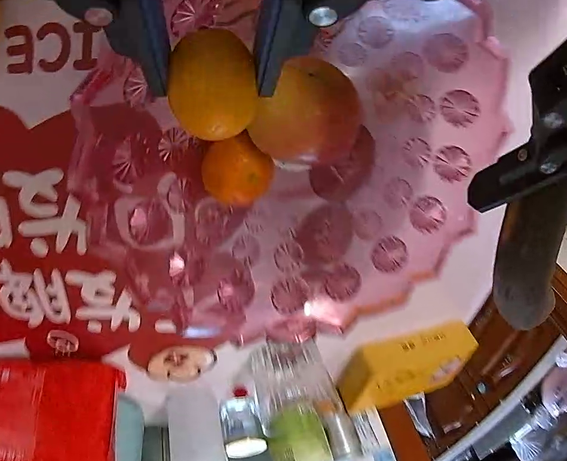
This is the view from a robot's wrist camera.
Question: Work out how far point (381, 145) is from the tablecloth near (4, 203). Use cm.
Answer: 29.1

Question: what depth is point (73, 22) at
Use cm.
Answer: 16.4

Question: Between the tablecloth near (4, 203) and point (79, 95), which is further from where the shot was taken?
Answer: tablecloth near (4, 203)

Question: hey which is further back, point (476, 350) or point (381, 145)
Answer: point (476, 350)

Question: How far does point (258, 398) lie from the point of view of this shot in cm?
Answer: 41.3

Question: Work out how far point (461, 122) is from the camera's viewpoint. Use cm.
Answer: 22.9

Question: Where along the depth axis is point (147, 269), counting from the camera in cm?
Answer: 20.8

